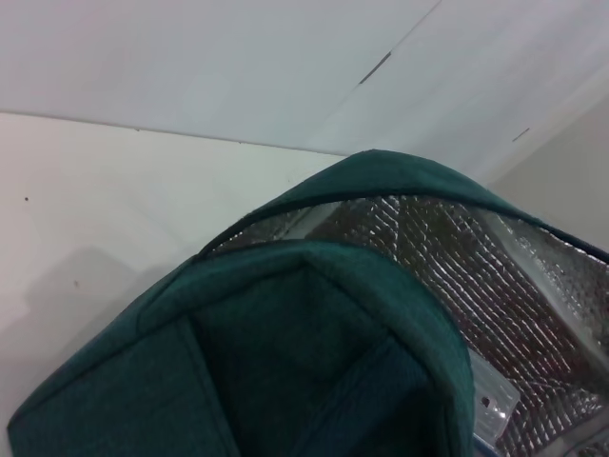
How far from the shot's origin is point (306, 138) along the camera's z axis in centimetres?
64.2

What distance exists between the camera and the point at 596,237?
138.4 cm

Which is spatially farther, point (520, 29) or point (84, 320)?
point (520, 29)

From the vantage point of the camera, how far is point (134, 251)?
37.5 centimetres

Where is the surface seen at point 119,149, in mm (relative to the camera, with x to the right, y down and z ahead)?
(-131, -60, 428)

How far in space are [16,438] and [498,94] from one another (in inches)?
31.40

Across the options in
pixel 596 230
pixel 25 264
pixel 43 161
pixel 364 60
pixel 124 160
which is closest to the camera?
pixel 25 264

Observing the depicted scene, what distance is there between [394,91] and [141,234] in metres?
0.374

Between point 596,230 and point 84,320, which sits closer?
point 84,320

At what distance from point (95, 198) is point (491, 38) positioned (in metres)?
0.493

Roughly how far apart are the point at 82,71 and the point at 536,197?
129.4 centimetres

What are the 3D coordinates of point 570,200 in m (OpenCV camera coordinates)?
(0.652, -0.074, 1.403)

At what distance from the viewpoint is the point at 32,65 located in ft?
1.130

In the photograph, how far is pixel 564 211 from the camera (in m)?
1.413

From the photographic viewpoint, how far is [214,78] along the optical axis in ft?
1.478

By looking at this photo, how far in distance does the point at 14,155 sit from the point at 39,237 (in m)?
0.060

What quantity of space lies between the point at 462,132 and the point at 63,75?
0.708m

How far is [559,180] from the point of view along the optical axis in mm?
1410

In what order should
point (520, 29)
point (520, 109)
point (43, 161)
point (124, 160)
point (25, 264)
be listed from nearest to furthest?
point (25, 264) → point (43, 161) → point (124, 160) → point (520, 29) → point (520, 109)

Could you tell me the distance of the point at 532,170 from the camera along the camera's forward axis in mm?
1438

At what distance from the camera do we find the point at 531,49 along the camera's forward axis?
0.771 metres

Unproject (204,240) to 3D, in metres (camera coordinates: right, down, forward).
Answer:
(-0.071, 0.007, 0.434)
